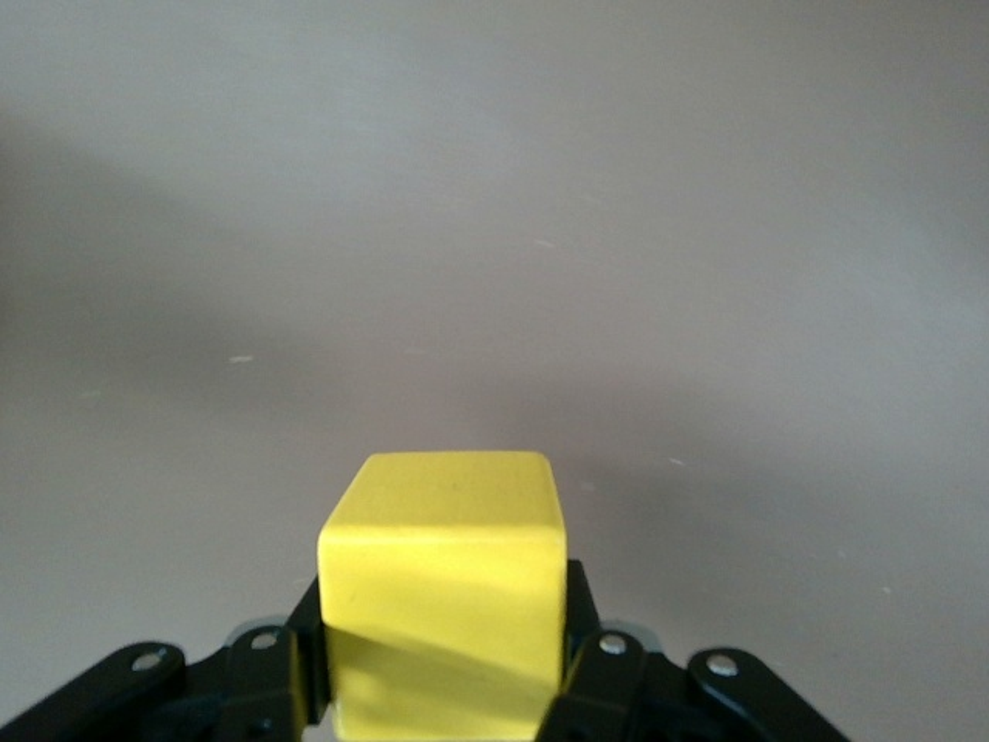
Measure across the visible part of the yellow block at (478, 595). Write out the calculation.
True span ~ 5.0 cm
Opposite edges: (322, 597), (564, 595)
Apparent span = sqrt((564 - 322)**2 + (597 - 595)**2) = 242 px
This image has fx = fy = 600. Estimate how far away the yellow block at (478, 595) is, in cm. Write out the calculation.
Distance = focal length * true span / apparent span = 600 * 5.0 / 242 = 12.4 cm
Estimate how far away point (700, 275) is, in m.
0.328
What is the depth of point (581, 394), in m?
0.346
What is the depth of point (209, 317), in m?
0.351
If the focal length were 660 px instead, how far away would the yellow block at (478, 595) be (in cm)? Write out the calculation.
Distance = focal length * true span / apparent span = 660 * 5.0 / 242 = 13.6 cm
